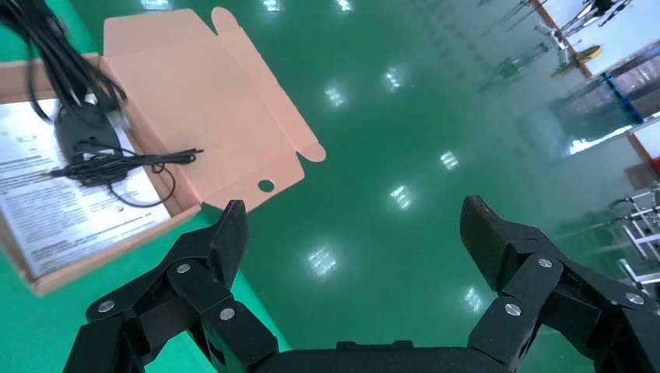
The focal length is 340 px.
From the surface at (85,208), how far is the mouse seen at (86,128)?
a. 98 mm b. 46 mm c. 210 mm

a.

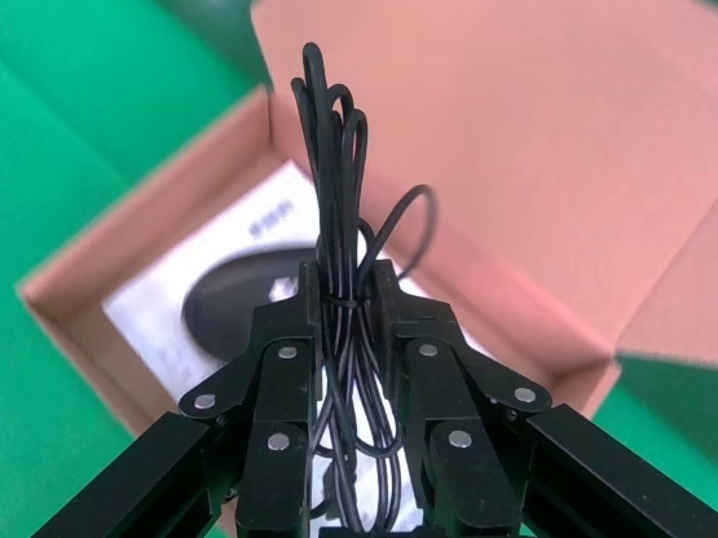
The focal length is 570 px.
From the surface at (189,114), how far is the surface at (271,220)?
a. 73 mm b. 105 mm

b.

